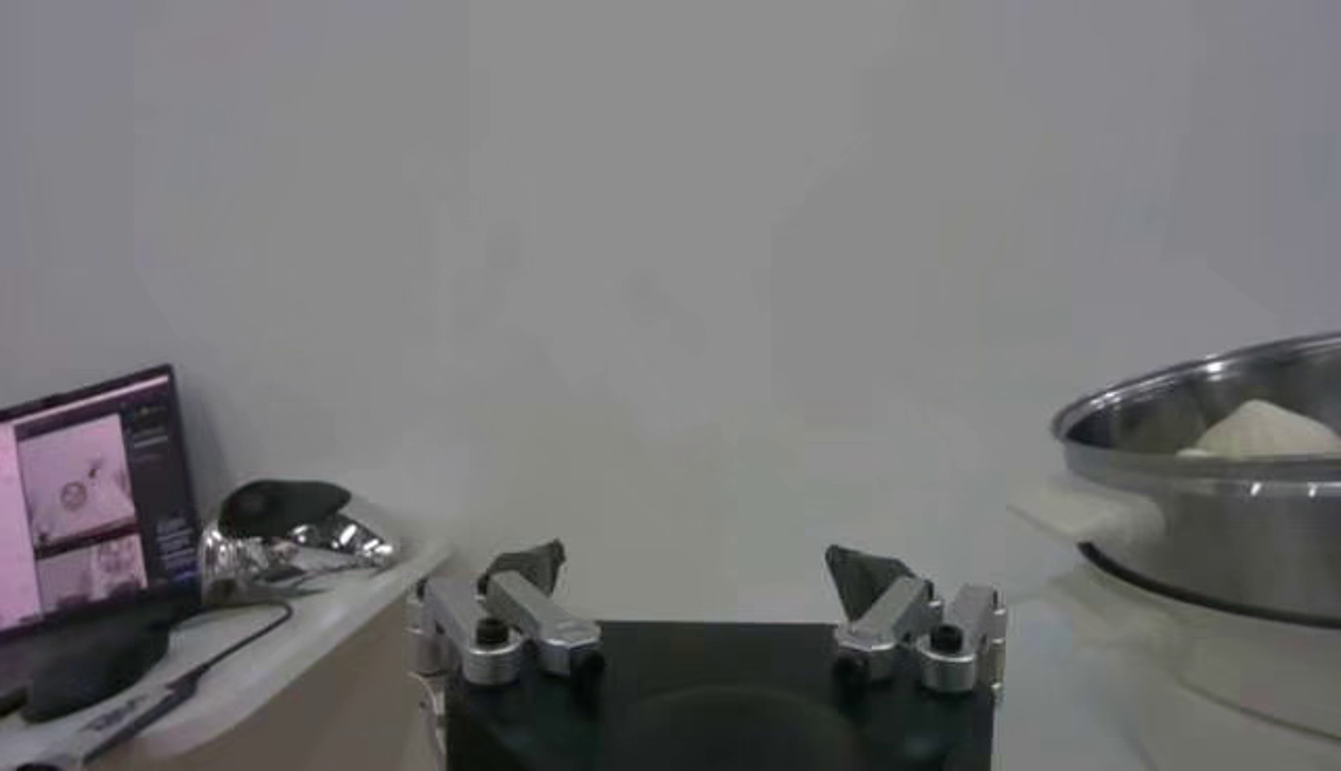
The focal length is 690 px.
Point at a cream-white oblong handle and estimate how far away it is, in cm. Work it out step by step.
Location: (1082, 512)
Edges: (1024, 495), (1161, 535)
Size in pixels = sqrt((1161 - 1024)^2 + (535 - 495)^2) = 143 px
True size: about 7.2 cm
Distance = focal length * true size / size in pixels = 690 * 7.2 / 143 = 34.7 cm
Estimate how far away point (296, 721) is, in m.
0.76
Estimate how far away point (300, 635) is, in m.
0.51
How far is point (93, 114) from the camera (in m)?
0.73
